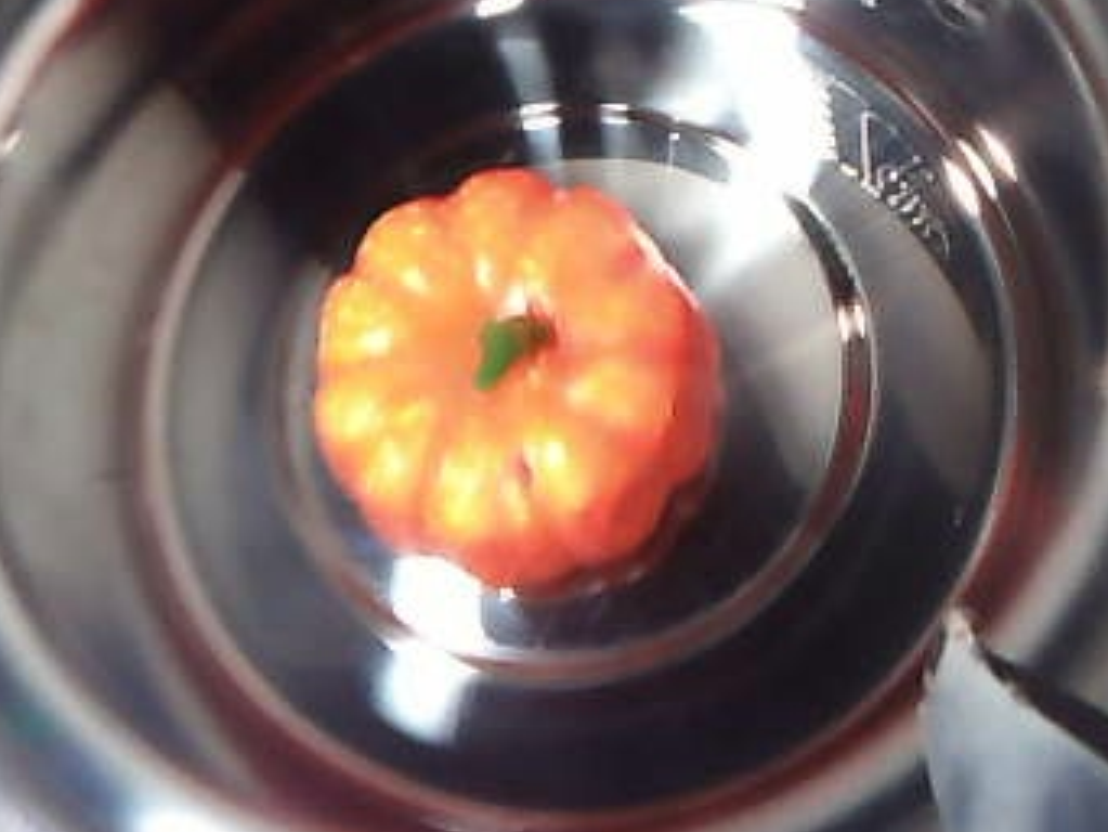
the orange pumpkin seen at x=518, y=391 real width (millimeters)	73
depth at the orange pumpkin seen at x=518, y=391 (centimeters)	25.9
